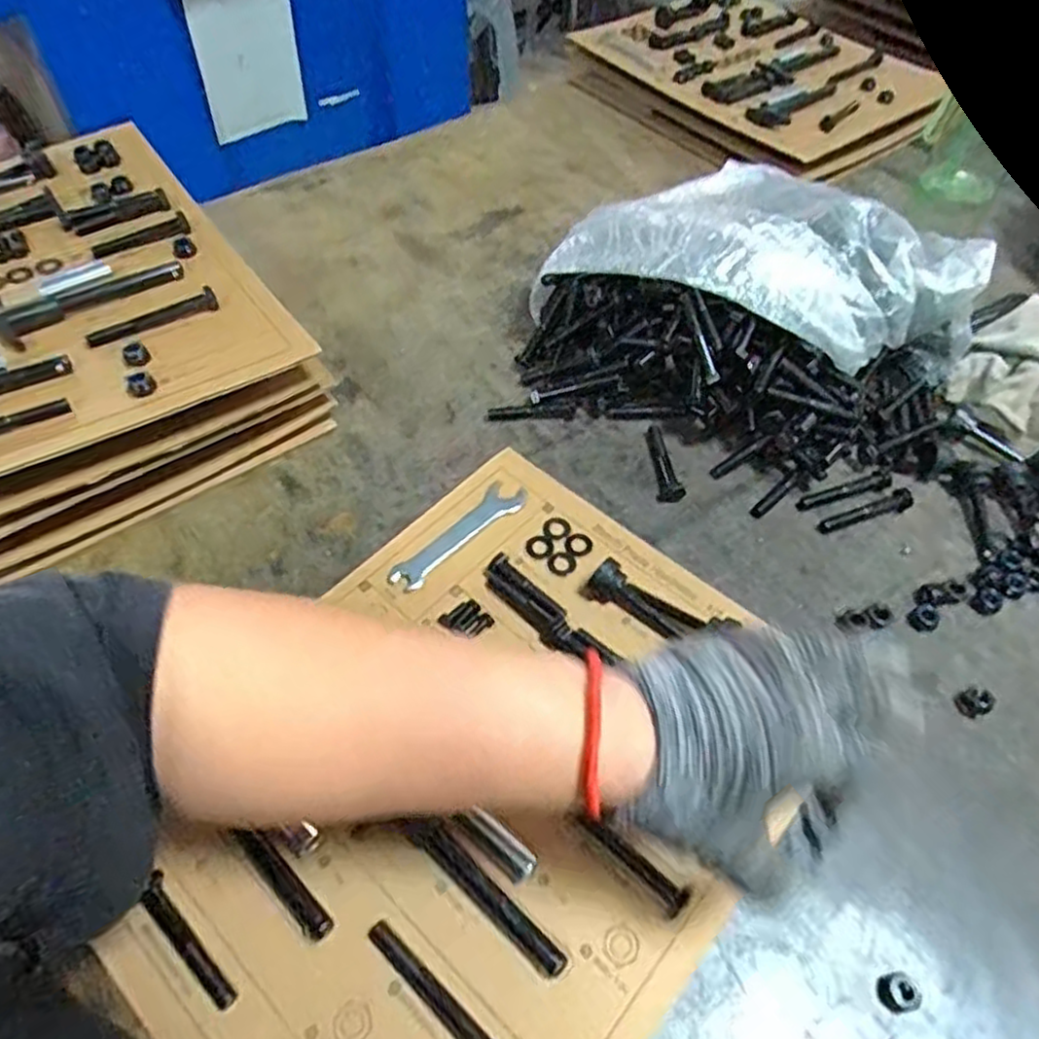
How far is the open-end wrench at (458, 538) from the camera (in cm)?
50.3
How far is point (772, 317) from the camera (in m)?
0.51
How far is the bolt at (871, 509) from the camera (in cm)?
52.2
